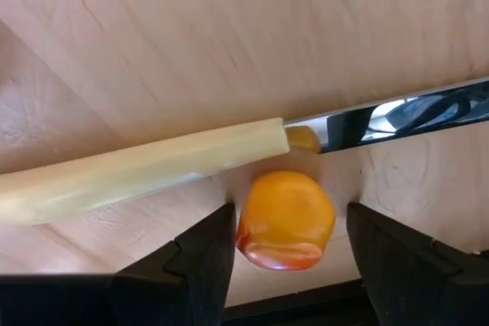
**how wide would u say the tiny orange fruit is
Roughly is fine. Spell it out.**
one inch

**Estimate how far from the lens the tiny orange fruit is. Roughly is fine. Spell it out.**
three inches

**How far is the yellow stick from where the picture was taken? Roughly is fine. Spell it out.**
three inches

